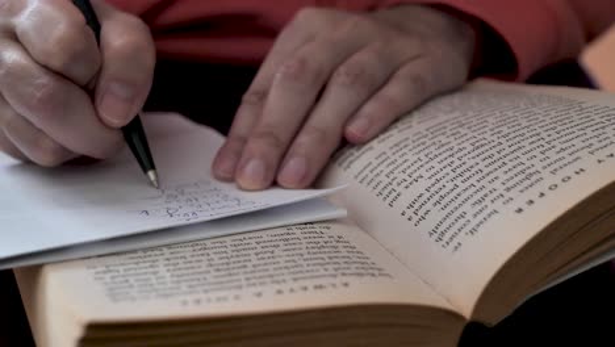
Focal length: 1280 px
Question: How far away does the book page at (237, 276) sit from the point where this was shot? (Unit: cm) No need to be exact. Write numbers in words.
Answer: Thirty-two centimetres

